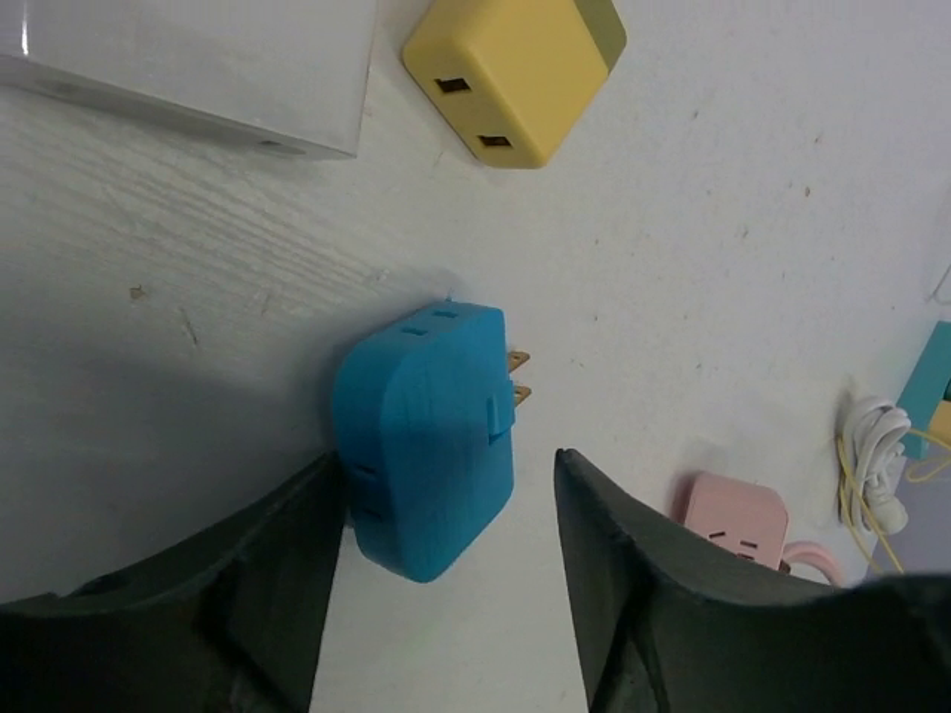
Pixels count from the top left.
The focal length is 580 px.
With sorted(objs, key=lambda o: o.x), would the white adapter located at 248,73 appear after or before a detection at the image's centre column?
before

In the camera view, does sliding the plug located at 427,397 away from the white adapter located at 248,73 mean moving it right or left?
right

